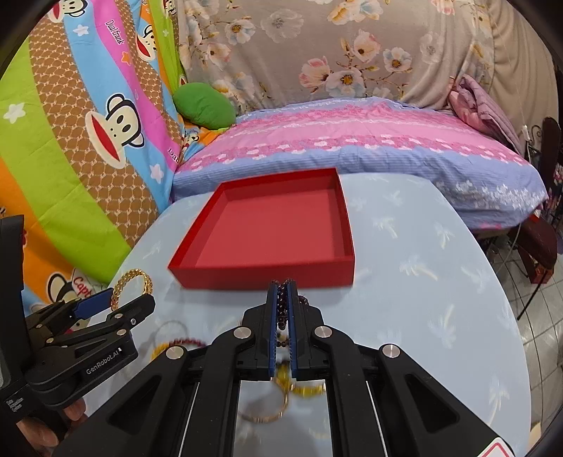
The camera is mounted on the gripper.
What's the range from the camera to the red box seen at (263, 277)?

25.1 cm, roughly.

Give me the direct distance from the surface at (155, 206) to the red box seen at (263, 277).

It's about 42.6 cm.

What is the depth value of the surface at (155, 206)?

Somewhere near 50.7 cm.

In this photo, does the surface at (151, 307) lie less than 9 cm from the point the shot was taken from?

No

